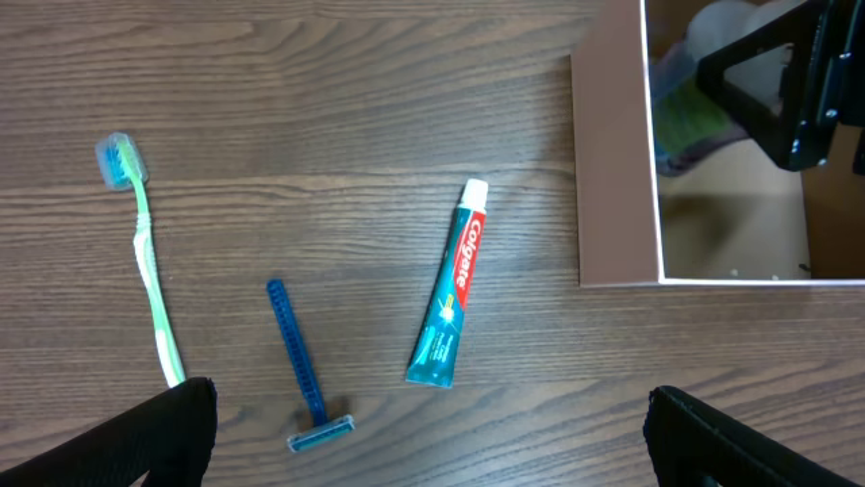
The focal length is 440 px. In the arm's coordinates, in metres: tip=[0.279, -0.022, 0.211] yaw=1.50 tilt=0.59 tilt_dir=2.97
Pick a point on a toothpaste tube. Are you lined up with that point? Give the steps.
Toothpaste tube: at (434, 360)
Spot straight below the gripper: (410, 333)
Gap right in the image ≈ 0.016 m
Gap up in the image ≈ -0.017 m
Image right, in the arm's axes = (cos(yaw), sin(yaw)) = (cos(1.50), sin(1.50)) = (0.071, 0.997)
Image up, in the arm's axes = (-sin(yaw), cos(yaw)) = (-0.997, 0.071)
Move = gap right * image right + gap up * image up = 0.016 * (0.071, 0.997) + (-0.017) * (-0.997, 0.071) = (0.018, 0.015) m
New position = tip + move = (0.279, -0.022) + (0.018, 0.015) = (0.297, -0.007) m
Distance to move = sqrt(0.018^2 + 0.015^2) = 0.023 m
Lined up (within 0.02 m)? 0.023 >= 0.02, so no
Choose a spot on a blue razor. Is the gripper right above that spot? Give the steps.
Blue razor: at (329, 430)
Spot straight below the gripper: (410, 333)
Gap right in the image ≈ -0.053 m
Gap up in the image ≈ -0.062 m
Image right, in the arm's axes = (cos(yaw), sin(yaw)) = (cos(1.50), sin(1.50)) = (0.071, 0.997)
Image up, in the arm's axes = (-sin(yaw), cos(yaw)) = (-0.997, 0.071)
Move = gap right * image right + gap up * image up = -0.053 * (0.071, 0.997) + (-0.062) * (-0.997, 0.071) = (0.058, -0.057) m
New position = tip + move = (0.279, -0.022) + (0.058, -0.057) = (0.337, -0.079) m
Distance to move = sqrt(0.058^2 + (-0.057)^2) = 0.081 m
Lined up (within 0.02 m)? 0.081 >= 0.02, so no
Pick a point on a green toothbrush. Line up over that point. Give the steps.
Green toothbrush: at (122, 167)
Spot straight below the gripper: (410, 333)
Gap right in the image ≈ -0.202 m
Gap up in the image ≈ 0.112 m
Image right, in the arm's axes = (cos(yaw), sin(yaw)) = (cos(1.50), sin(1.50)) = (0.071, 0.997)
Image up, in the arm's axes = (-sin(yaw), cos(yaw)) = (-0.997, 0.071)
Move = gap right * image right + gap up * image up = -0.202 * (0.071, 0.997) + 0.112 * (-0.997, 0.071) = (-0.126, -0.193) m
New position = tip + move = (0.279, -0.022) + (-0.126, -0.193) = (0.153, -0.215) m
Distance to move = sqrt((-0.126)^2 + (-0.193)^2) = 0.230 m
Lined up already (within 0.02 m)? 0.230 >= 0.02, so no
